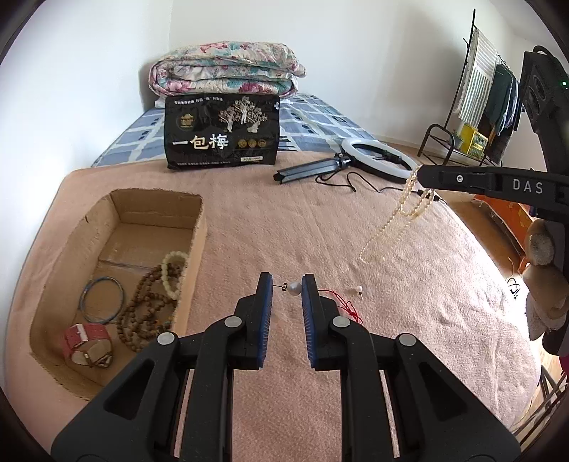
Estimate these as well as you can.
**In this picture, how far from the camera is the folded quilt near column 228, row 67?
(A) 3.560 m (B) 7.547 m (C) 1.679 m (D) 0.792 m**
(D)

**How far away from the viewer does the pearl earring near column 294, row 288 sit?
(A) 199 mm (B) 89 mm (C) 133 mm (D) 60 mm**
(C)

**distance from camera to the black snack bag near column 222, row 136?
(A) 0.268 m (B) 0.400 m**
(B)

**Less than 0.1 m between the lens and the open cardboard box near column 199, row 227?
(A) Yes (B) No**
(B)

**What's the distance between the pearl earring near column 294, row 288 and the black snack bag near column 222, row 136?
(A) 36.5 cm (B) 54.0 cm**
(A)

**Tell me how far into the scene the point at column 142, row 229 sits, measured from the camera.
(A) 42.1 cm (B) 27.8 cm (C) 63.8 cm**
(B)

